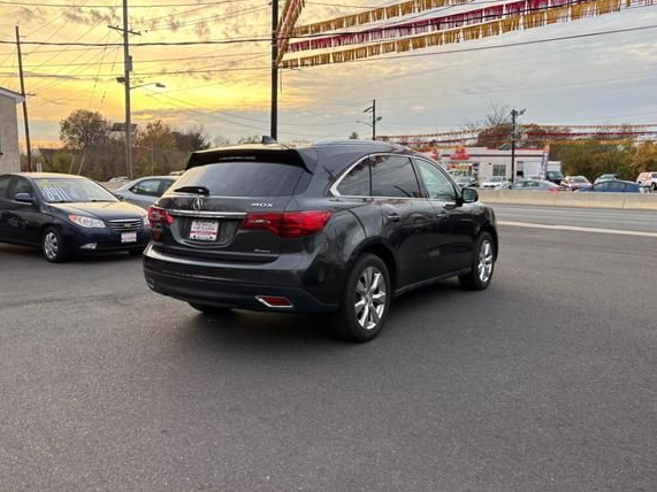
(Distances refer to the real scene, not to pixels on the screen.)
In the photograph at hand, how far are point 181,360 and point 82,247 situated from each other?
5.11m

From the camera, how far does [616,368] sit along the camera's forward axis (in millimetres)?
4431

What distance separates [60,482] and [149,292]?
4258mm

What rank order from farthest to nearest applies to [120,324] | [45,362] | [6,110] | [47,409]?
[6,110] > [120,324] > [45,362] > [47,409]

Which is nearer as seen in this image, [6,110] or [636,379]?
[636,379]

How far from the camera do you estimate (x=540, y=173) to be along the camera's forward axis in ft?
252

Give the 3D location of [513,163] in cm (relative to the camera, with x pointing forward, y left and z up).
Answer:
(6841, -2176, 967)

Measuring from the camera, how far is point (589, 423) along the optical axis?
3.48m

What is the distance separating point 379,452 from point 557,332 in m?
2.92

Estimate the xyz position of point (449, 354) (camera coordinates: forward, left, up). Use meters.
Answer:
(4.71, -0.98, -0.88)

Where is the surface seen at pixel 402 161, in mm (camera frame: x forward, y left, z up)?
(5908, -749, 862)

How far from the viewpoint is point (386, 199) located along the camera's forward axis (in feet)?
17.5

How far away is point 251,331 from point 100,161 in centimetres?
7528

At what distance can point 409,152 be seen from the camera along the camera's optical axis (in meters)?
6.08

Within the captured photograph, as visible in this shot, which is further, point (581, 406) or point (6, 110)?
point (6, 110)

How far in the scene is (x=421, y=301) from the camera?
6558 millimetres

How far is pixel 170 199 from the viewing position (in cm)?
506

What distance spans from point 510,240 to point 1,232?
395 inches

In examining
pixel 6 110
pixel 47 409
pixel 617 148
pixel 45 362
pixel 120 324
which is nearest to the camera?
pixel 47 409

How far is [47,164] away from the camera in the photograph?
68294 mm

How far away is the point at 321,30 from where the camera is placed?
18.9 metres

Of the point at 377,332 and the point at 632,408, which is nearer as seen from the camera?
the point at 632,408

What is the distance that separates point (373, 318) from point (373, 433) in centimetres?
182
